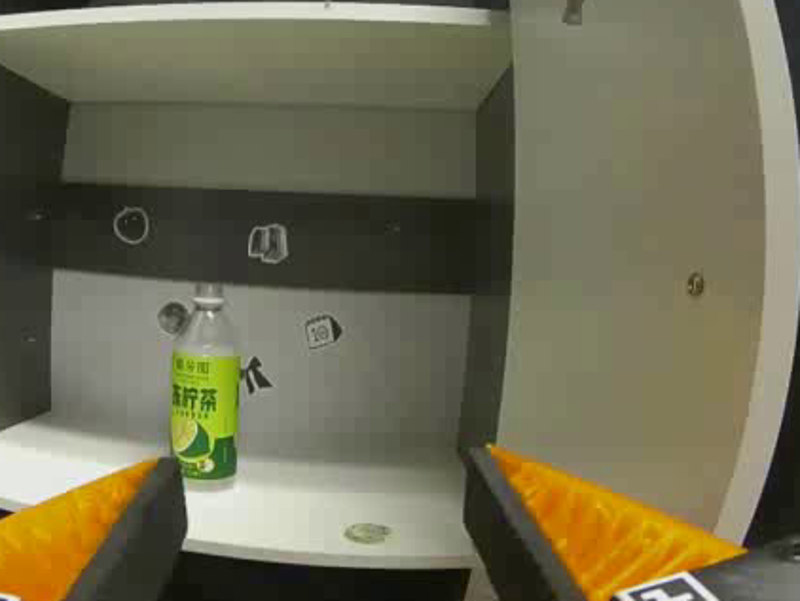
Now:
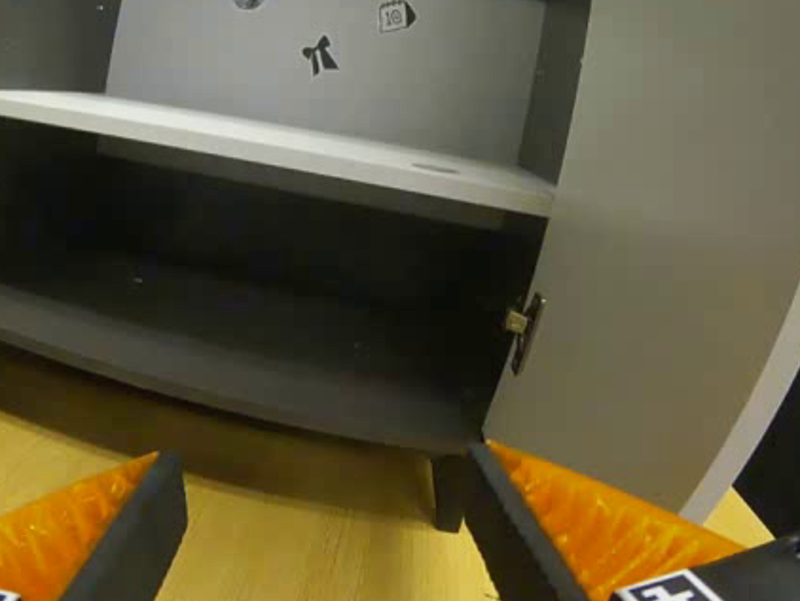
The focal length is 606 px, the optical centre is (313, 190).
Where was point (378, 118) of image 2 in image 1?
[316, 438]
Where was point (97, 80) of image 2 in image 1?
[42, 407]
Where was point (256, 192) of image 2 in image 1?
hidden
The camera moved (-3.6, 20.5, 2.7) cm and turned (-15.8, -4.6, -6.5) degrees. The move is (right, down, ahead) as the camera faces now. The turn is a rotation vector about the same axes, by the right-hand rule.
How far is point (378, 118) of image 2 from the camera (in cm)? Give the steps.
In image 1: (316, 438)
Lens distortion: too large to triangulate
Depth by eye ≈ 63.9 cm
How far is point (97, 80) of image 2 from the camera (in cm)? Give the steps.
In image 1: (42, 407)
Lens distortion: too large to triangulate
Depth by eye ≈ 66.5 cm
